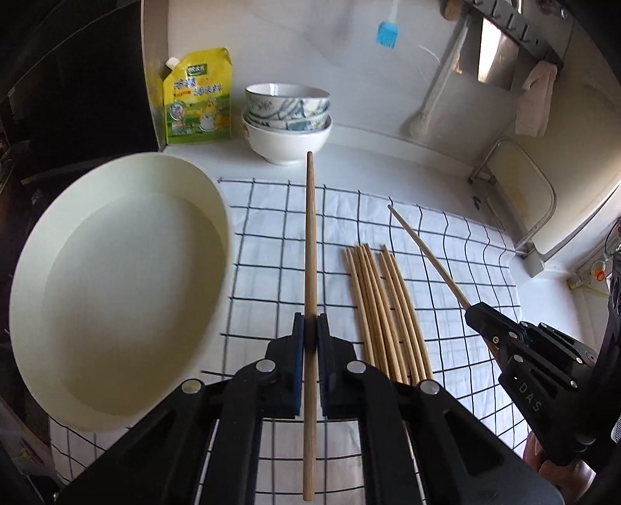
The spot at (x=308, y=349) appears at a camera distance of 11 cm.
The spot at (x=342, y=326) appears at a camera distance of 23 cm.
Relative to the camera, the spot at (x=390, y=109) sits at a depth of 36 cm.
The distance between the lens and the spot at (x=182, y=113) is 31 cm.
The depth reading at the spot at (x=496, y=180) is 44 cm.
